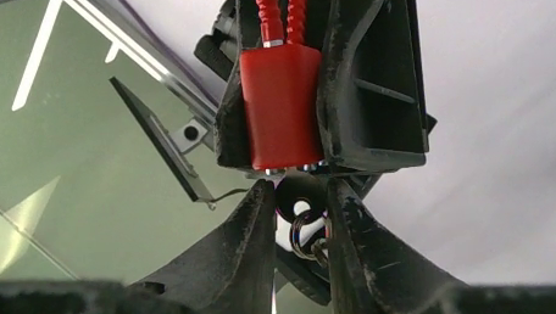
Between the spot at (276, 73) and the spot at (249, 248), which is further from where the shot was taken?
Answer:
The spot at (276, 73)
does the spot at (24, 234) exceed 300 centimetres in distance from the camera
(yes/no)
Answer:
No
How far from the spot at (554, 257) is the spot at (24, 234)?
Answer:
Approx. 120 centimetres
Camera-to-spot at (362, 223) range?
Answer:
Approx. 11 centimetres
Work out how far the spot at (474, 152) is from the camera's viewpoint.
Answer:
Approx. 71 centimetres
For the log: distance between the spot at (276, 73) and the spot at (315, 9)?
Answer:
Approx. 8 centimetres
Is the spot at (315, 9) nearer the camera than the spot at (554, 257) is? (yes/no)
Answer:
Yes
Roughly how far is the spot at (249, 248) from the spot at (474, 152) in the actual scene?
Answer:
Approx. 68 centimetres
